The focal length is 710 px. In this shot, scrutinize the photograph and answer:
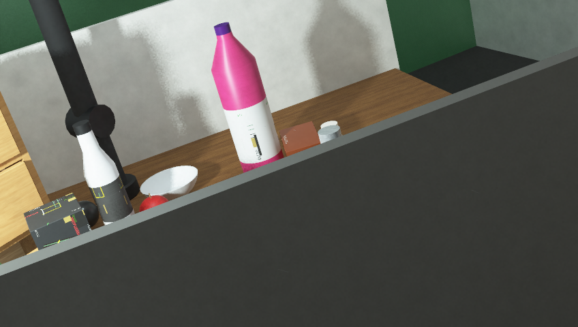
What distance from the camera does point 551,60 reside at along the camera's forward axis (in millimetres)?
655

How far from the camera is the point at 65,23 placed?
1356 millimetres

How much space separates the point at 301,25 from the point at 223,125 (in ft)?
1.008

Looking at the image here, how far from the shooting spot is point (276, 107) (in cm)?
174.5

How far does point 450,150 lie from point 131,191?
0.968 meters

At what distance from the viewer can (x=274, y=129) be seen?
139.5cm

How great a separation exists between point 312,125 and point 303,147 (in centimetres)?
10.4

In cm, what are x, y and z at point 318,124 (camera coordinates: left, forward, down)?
(-6.7, 159.8, -8.9)

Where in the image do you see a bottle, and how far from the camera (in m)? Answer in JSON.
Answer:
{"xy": [102, 177], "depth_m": 1.277}

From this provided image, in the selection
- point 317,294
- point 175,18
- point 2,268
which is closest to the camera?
point 2,268

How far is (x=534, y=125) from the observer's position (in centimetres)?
66.0

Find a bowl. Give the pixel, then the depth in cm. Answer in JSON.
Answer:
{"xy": [171, 182], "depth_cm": 148.2}

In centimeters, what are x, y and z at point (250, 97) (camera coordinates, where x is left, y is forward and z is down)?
(7.3, 133.7, -12.5)

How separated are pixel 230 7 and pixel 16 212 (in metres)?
0.732

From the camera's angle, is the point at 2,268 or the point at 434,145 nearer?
the point at 2,268

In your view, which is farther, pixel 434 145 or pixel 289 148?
pixel 289 148

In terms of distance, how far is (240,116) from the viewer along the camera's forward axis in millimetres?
1349

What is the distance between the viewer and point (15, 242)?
1.144m

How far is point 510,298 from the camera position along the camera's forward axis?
722mm
